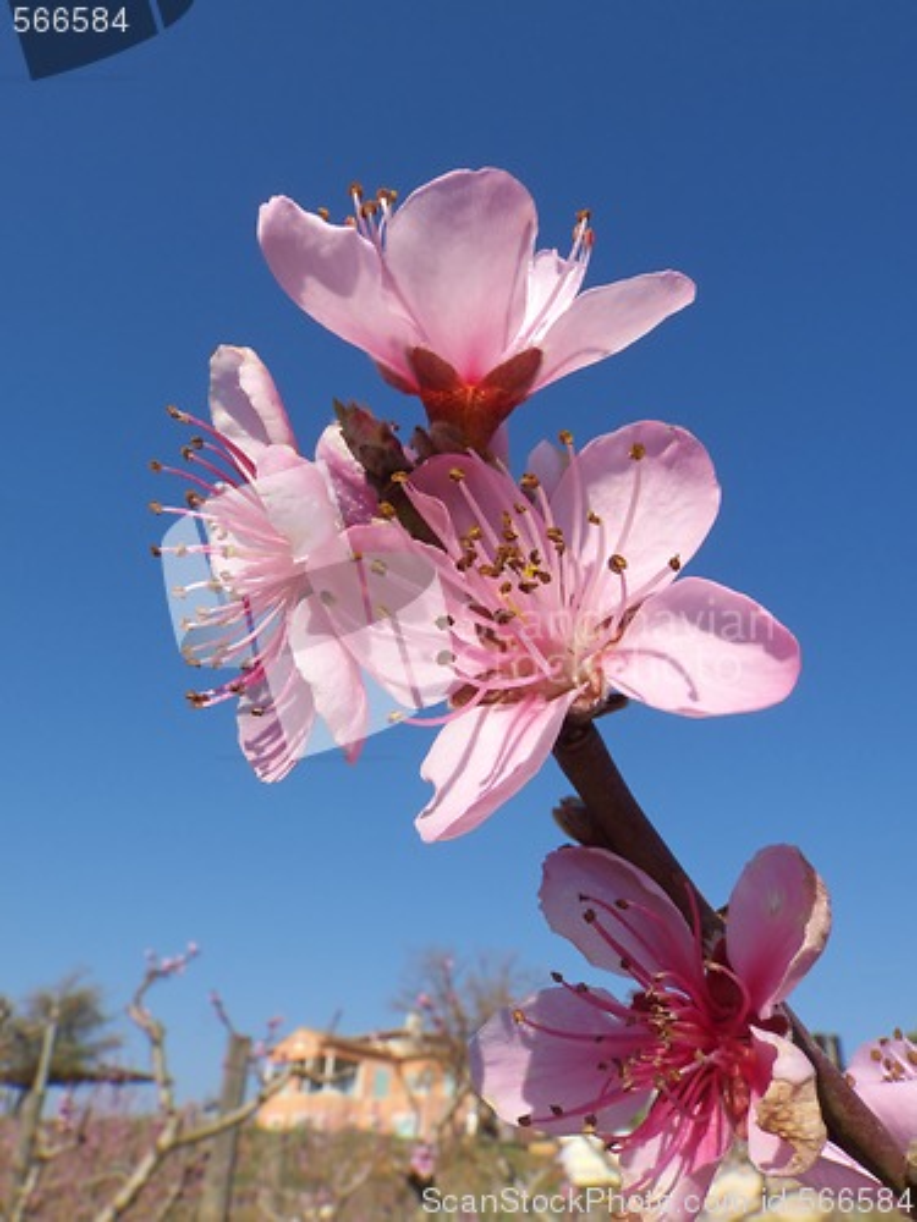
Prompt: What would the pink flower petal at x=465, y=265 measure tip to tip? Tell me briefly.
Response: Around 1.8 centimeters, longest side.

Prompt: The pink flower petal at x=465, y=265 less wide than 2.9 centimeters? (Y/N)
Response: Y

